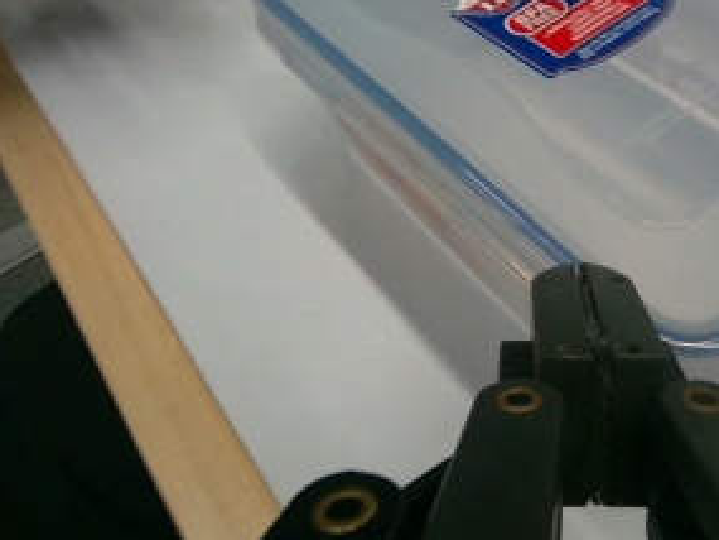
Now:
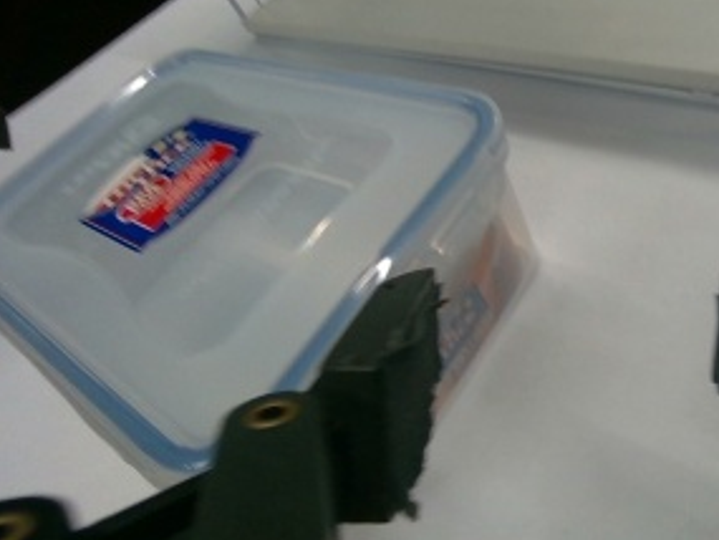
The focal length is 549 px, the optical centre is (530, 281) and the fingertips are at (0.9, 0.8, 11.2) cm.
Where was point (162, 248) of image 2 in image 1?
[578, 82]
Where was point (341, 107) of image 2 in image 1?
out of view
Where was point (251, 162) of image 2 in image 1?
[674, 21]
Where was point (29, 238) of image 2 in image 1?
[377, 13]
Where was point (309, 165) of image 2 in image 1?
out of view
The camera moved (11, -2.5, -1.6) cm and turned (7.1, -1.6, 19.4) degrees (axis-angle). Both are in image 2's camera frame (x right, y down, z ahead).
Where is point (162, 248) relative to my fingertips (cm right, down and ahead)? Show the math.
Match in image 1: (578, 82)
Lens distortion: small
Without the rotation = (578, 82) rotated by (-7.1, 1.6, -19.4) degrees = (536, 148)
Parallax in x = 536 - 162 = 374 px
Pixels from centre = 536 - 530 = 6 px
Depth = (focal length * move right - pixels from centre * move ahead) / parallax = (549 * 11 - 6 * (-1.6)) / 374 = (6039 - (-9.6)) / 374 = 6048.6 / 374 = 16.2 cm
Right of the camera = (x - centre x) * depth / focal length = (162 - 530) * 16.2 / 549 = -10.9 cm
Down from the camera = (y - centre y) * depth / focal length = (248 - 281) * 16.2 / 549 = -1.0 cm
Offset = (right, down, depth) - fingertips = (-10.9, -1.0, 16.2) - (0.9, 0.8, 11.2) = (-11.8, -1.8, 5.0) cm
If I closed now, would that point be between the fingertips? no
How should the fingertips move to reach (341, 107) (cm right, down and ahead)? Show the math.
Match in image 1: out of view, so can't triangulate
Estimated depth ~ 17.8 cm
Right of the camera = (x - centre x) * depth / focal length = (341 - 530) * 17.8 / 549 = -6.1 cm
Down from the camera = (y - centre y) * depth / focal length = (107 - 281) * 17.8 / 549 = -5.6 cm
Offset = (right, down, depth) - fingertips = (-6.1, -5.6, 17.8) - (0.9, 0.8, 11.2) = (-7.0, -6.4, 6.6) cm
If I closed now, would that point be between the fingertips? no
